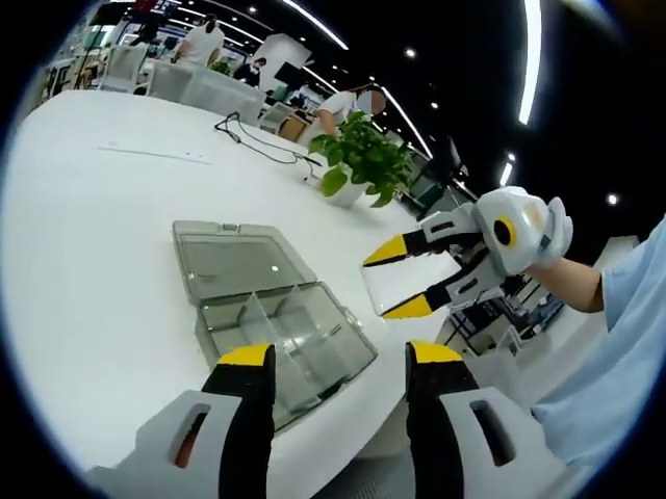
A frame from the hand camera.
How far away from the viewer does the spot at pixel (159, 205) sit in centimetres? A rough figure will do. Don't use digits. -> twenty-three centimetres
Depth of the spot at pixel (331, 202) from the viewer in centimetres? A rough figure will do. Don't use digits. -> sixty-nine centimetres
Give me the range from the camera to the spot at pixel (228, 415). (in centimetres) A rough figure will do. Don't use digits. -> five centimetres
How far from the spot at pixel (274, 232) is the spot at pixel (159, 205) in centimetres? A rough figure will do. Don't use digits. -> nineteen centimetres
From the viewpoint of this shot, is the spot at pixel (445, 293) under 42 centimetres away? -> yep
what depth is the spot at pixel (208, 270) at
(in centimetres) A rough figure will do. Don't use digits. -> nineteen centimetres
